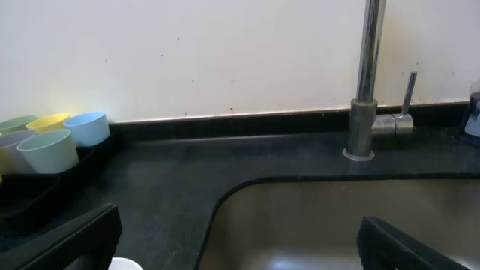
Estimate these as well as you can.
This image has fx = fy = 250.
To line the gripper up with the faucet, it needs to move 0.190 m right.
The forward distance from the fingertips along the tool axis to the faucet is 0.263 m.
